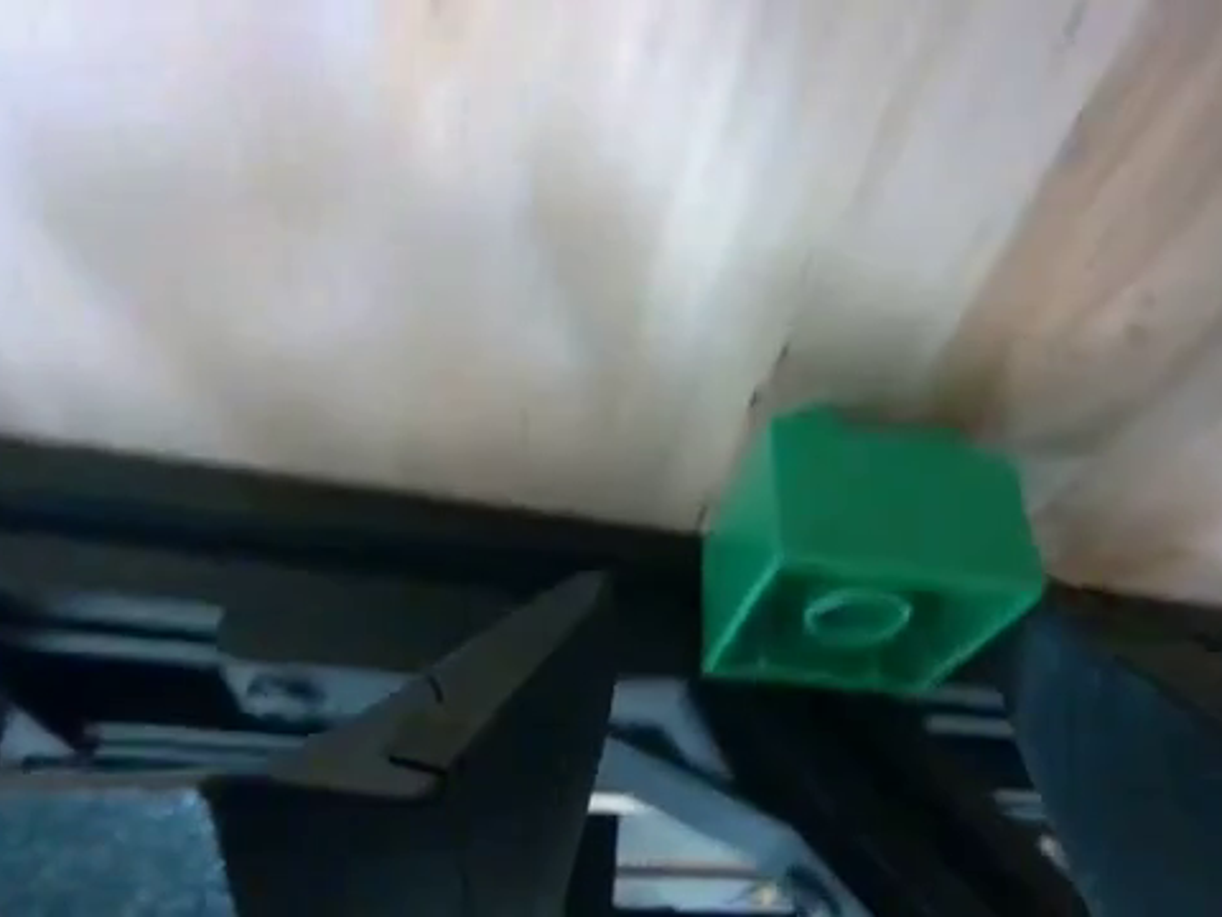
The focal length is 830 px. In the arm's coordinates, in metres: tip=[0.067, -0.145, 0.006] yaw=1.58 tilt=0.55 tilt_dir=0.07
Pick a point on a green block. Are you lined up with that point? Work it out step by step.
Green block: at (869, 554)
Going straight down, the gripper lands at: (798, 611)
Gap right in the image: about 0.005 m
Gap up in the image: about 0.026 m
Image right, in the arm's axes = (cos(yaw), sin(yaw)) = (cos(1.58), sin(1.58)) = (-0.009, 1.000)
Image up, in the arm's axes = (-sin(yaw), cos(yaw)) = (-1.000, -0.009)
Move = gap right * image right + gap up * image up = 0.005 * (-0.009, 1.000) + 0.026 * (-1.000, -0.009) = (-0.026, 0.005) m
New position = tip + move = (0.067, -0.145) + (-0.026, 0.005) = (0.041, -0.140) m
Length of the move = sqrt((-0.026)^2 + 0.005^2) = 0.026 m
Lined up (within 0.02 m)? 0.026 >= 0.02, so no
